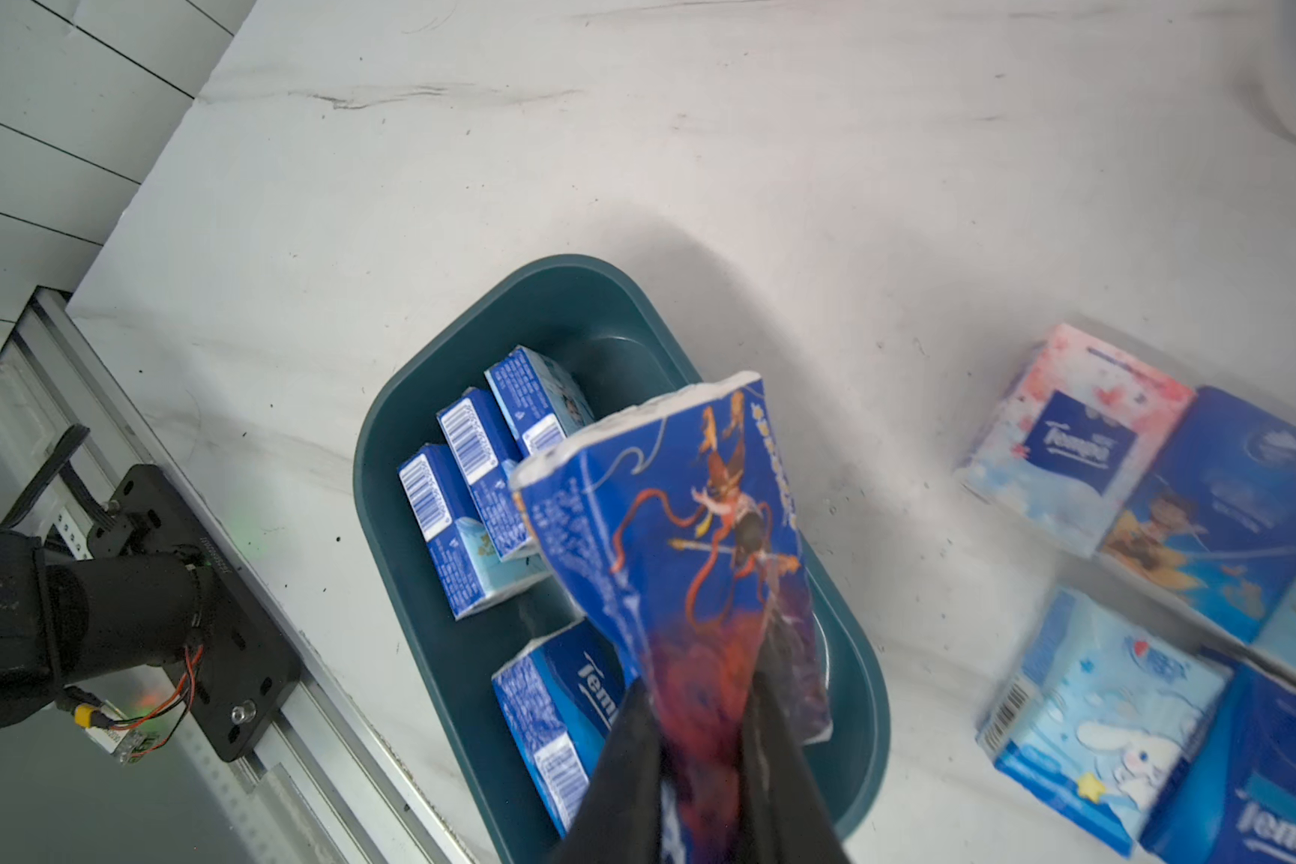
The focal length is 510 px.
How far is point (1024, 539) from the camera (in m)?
0.22
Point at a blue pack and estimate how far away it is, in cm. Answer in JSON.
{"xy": [1222, 518], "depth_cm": 18.4}
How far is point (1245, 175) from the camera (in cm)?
22.0
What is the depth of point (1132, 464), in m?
0.20
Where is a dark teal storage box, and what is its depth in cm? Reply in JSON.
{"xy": [567, 306], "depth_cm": 25.2}
